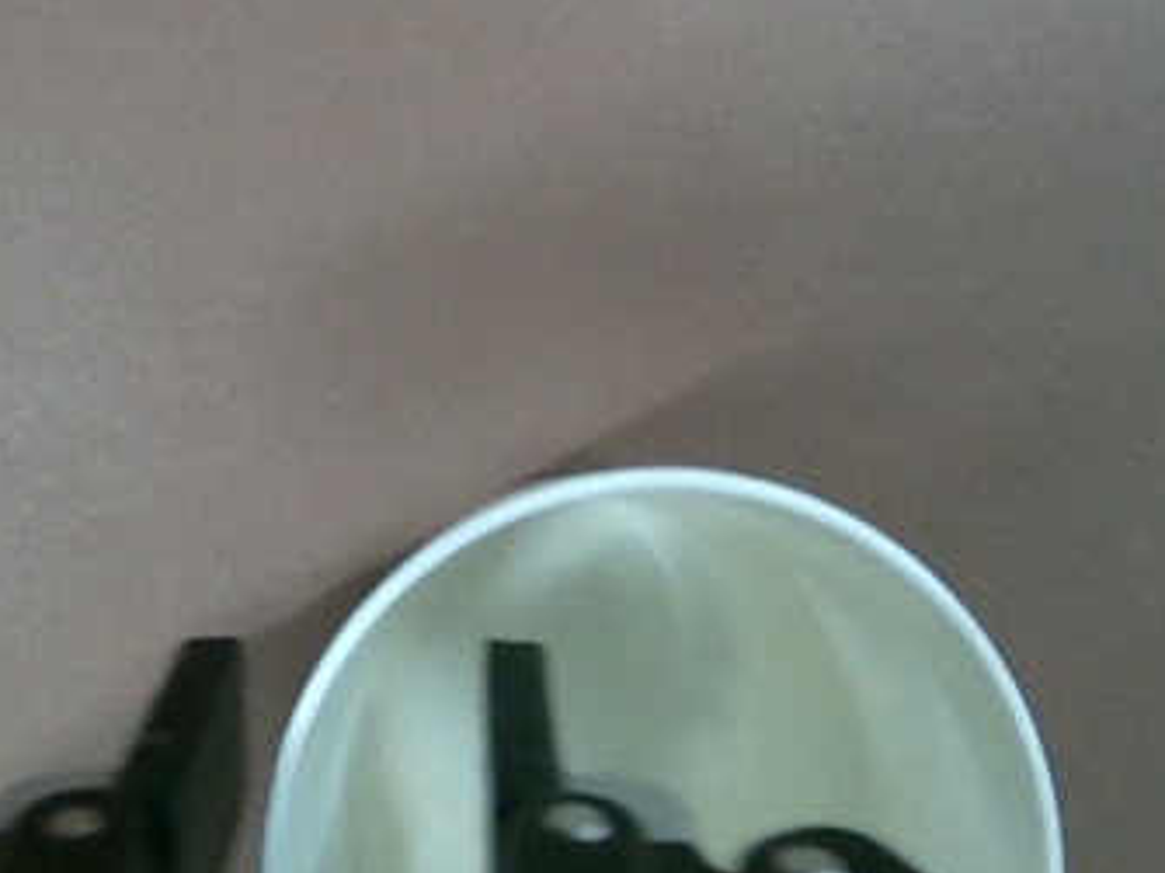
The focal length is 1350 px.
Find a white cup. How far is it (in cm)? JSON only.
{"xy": [766, 669], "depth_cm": 20.2}
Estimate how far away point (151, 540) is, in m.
0.21
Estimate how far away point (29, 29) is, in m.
0.21
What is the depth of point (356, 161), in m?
0.21
